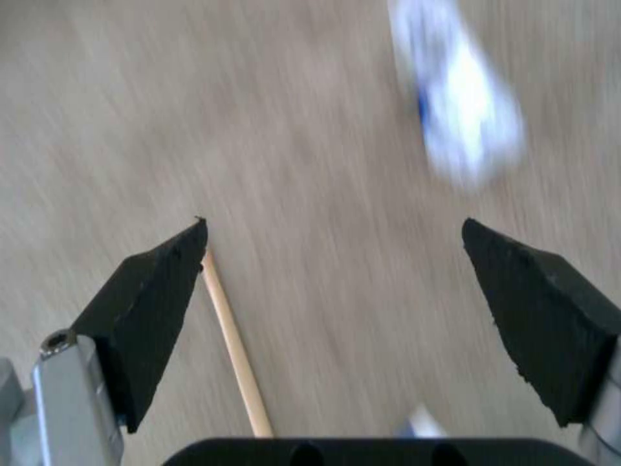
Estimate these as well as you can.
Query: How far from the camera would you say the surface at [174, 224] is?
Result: Approximately 35.7 centimeters
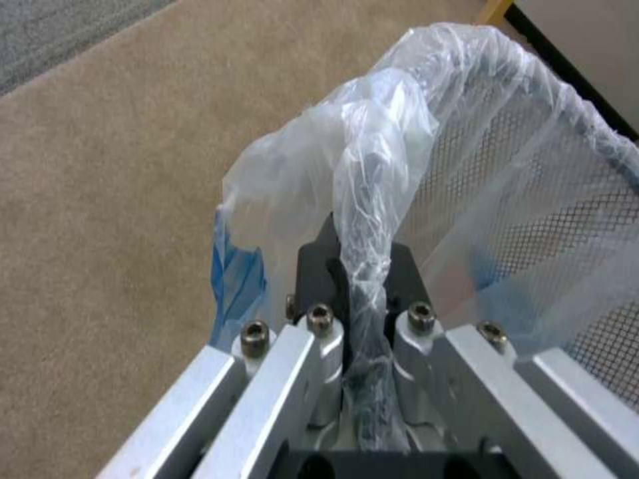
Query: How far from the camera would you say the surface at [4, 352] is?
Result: Approximately 33.3 centimeters
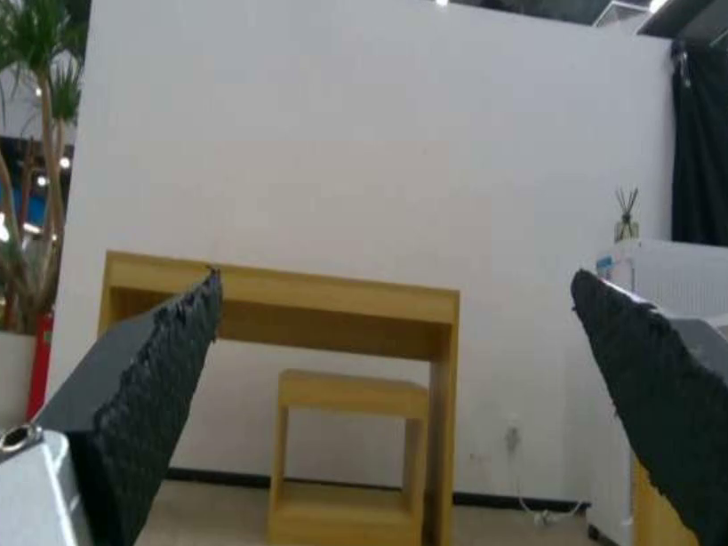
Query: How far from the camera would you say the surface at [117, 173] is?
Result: Approximately 216.7 centimeters
